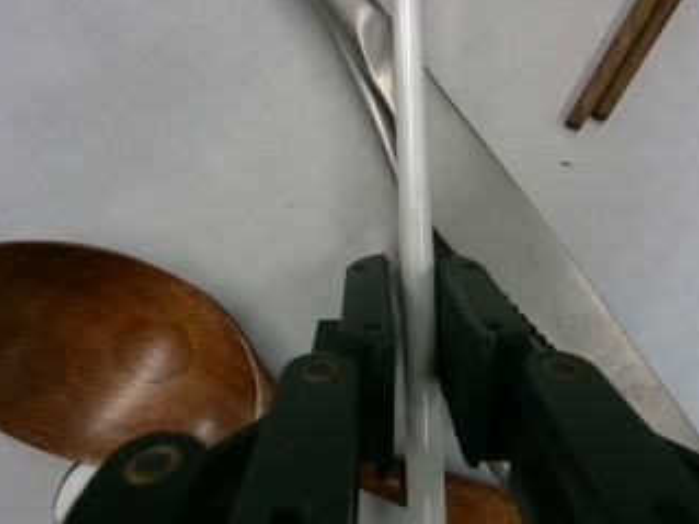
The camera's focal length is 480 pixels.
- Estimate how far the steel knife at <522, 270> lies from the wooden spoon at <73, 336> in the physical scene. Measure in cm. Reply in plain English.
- Around 9.6 cm.
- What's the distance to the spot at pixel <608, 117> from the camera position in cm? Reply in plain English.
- It's roughly 12.0 cm from the lens.
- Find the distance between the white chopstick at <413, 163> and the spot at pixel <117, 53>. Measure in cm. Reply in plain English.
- My estimate is 7.3 cm.
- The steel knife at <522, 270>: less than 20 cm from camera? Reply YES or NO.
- YES
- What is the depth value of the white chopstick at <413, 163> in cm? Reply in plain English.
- The white chopstick at <413, 163> sits about 9.4 cm away.
